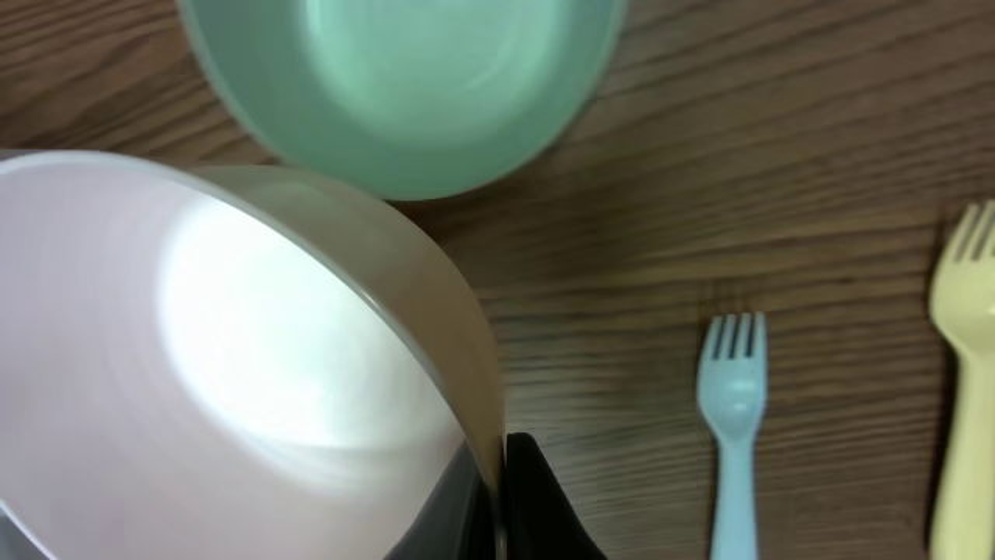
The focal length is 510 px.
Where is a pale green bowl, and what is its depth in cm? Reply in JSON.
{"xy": [406, 94], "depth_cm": 18.0}
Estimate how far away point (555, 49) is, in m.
0.170
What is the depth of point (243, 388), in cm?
14.5
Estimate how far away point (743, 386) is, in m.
0.191
